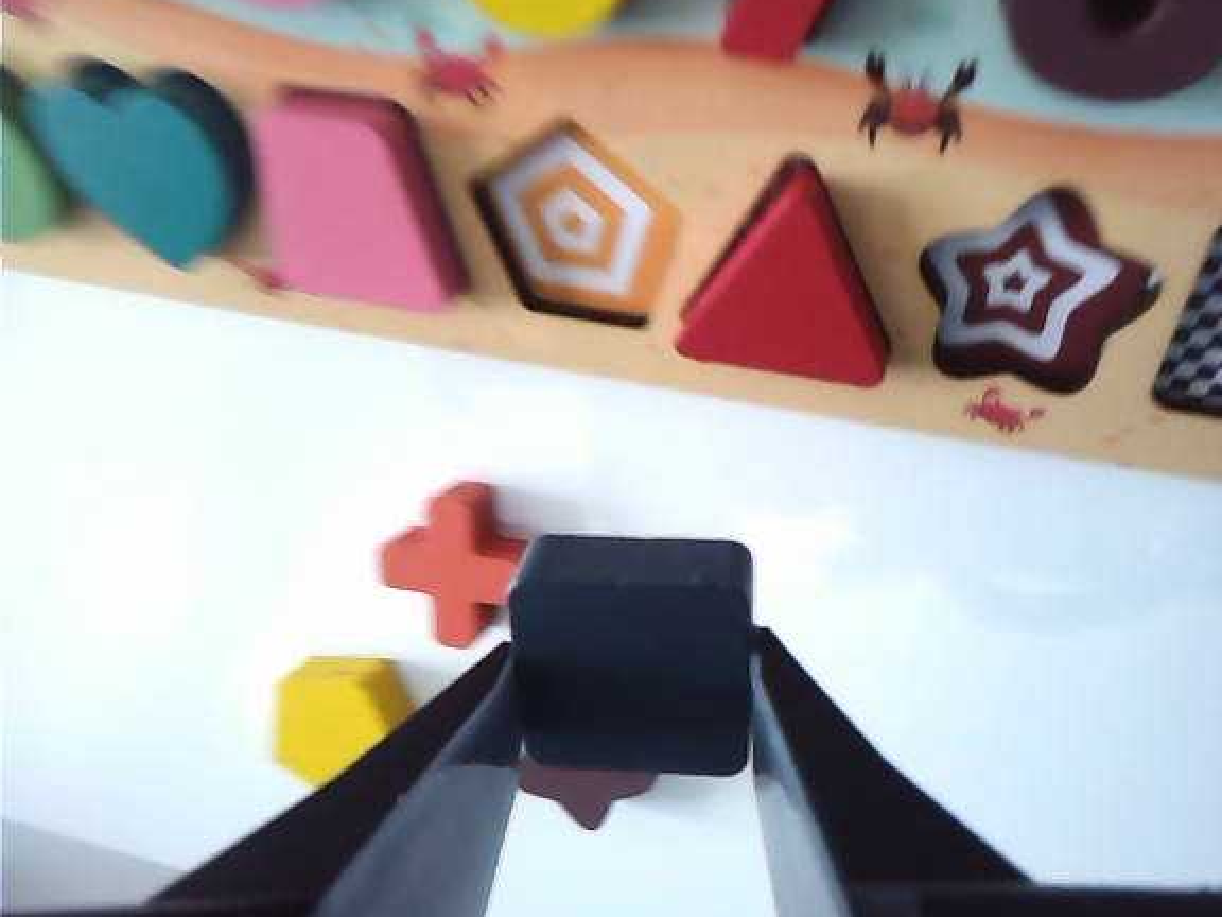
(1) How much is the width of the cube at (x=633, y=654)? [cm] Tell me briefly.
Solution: A grasp on the cube at (x=633, y=654) requires a jaw opening of about 3.0 cm.
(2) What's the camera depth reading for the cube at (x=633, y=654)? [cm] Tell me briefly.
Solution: Along the camera's viewing axis, the cube at (x=633, y=654) is 11.9 cm out.
